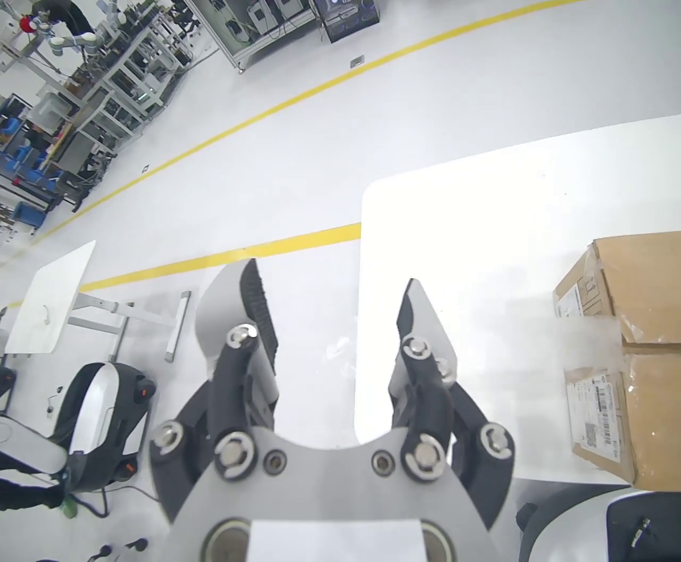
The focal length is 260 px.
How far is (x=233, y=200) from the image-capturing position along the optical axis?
75.93 inches

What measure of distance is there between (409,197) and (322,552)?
0.610m

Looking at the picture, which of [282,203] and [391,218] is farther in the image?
[282,203]

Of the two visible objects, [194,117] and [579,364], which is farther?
[194,117]

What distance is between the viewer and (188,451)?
2.69 inches

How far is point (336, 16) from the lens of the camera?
79.84 inches

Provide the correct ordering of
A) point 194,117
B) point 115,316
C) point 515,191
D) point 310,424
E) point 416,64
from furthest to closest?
point 194,117, point 115,316, point 416,64, point 310,424, point 515,191

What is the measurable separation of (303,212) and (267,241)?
0.295m

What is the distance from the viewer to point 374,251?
565mm

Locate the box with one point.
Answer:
(634, 341)

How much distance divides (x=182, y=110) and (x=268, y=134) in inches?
82.51

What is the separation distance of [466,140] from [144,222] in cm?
281.6

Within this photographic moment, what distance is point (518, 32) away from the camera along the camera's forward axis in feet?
4.569

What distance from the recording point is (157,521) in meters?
1.198

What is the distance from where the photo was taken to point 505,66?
4.409 ft

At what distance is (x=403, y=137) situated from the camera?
1457 mm

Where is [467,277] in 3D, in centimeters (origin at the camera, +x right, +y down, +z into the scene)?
(24.9, -1.0, 46.3)

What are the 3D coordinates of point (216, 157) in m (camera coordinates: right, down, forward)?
(-1.059, -1.156, 2.303)
